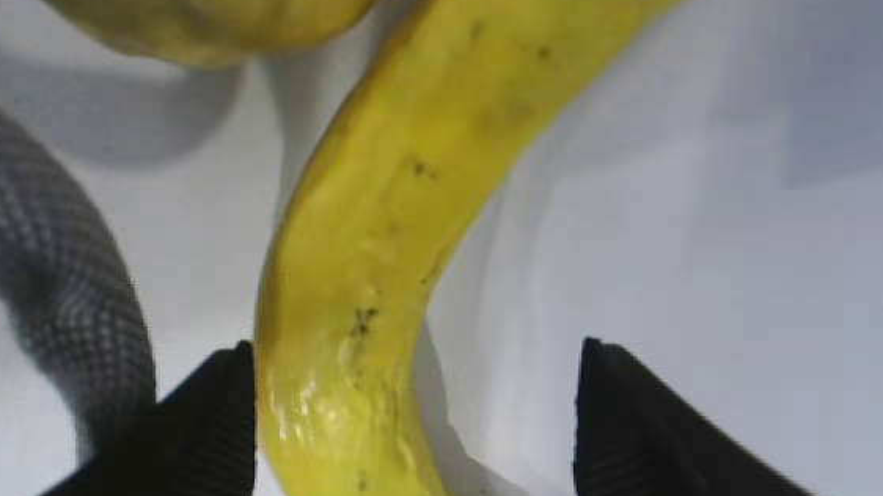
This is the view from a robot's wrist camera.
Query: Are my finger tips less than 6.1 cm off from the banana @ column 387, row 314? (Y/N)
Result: Y
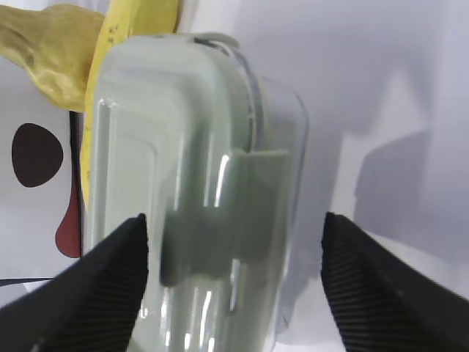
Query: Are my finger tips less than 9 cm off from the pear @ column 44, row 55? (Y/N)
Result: N
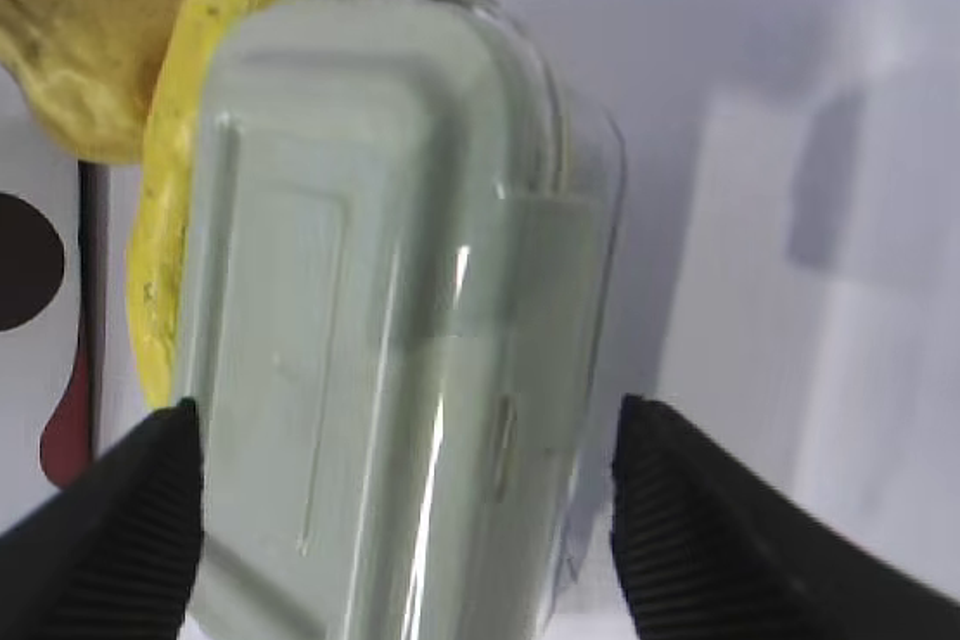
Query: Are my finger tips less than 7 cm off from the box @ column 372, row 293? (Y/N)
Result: Y
